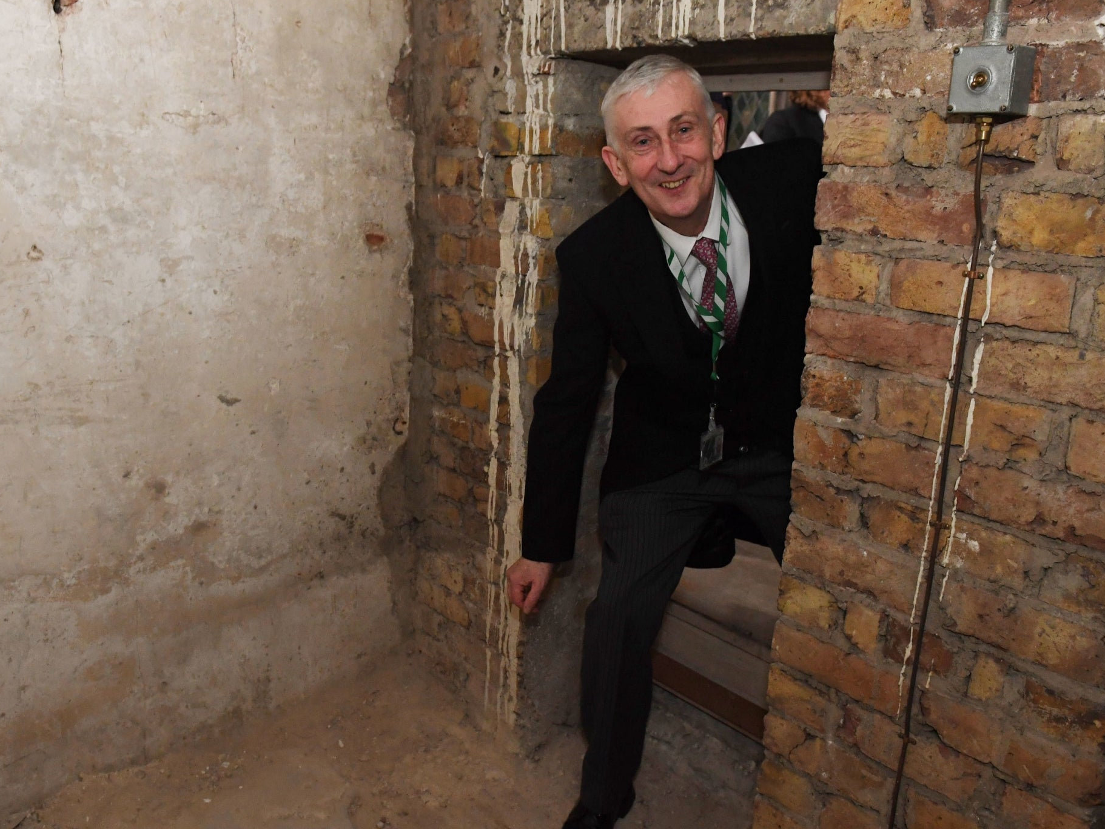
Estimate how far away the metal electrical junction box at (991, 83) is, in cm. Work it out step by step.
Endpoints: (951, 79), (1032, 79)
Physical size ≈ 11.6 cm
Size in the image = 1032 − 951 = 81 px
Focal length ≈ 990 px
Depth = focal length × physical size / size in the image = 990 × 11.6 / 81 = 141.8 cm
